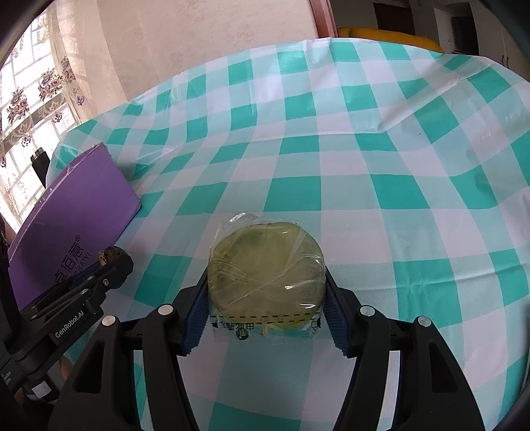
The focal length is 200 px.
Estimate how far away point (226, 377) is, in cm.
10.2
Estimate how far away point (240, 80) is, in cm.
35.4
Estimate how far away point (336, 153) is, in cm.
24.7
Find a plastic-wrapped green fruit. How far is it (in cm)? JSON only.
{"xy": [265, 271], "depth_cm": 9.7}
